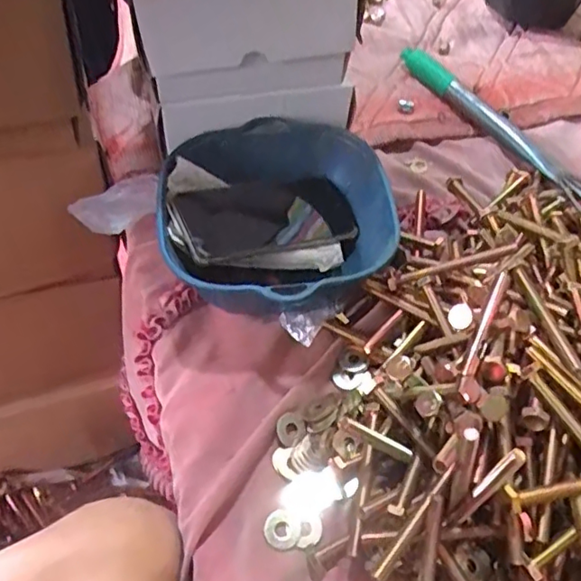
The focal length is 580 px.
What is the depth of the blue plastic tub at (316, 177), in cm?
51.3
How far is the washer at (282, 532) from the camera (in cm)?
40.5
